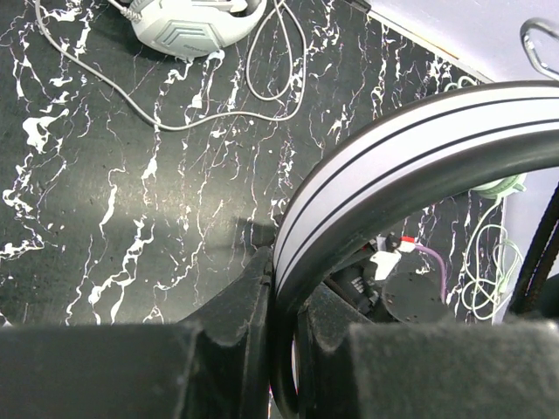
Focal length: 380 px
How far back from the lens is pixel 3,252? Answer in inches. No need to be exact. Spell it out.
Sixteen inches
Please verify whether the lens is less than 9 inches from pixel 47,168. (Y/N)
N
Compared with pixel 49,271, is pixel 226,231 closer to the camera? (Y/N)
N
Pixel 241,264 or pixel 283,346: which one is farther away from the camera?
Pixel 241,264
Is pixel 279,379 nearer than 2.1 inches to the camera or not? (Y/N)
N
Estimate how far pixel 241,264 lies from pixel 283,346 in the physical scene. Answer in inches. No need to be exact. Spell it out.
Seventeen inches
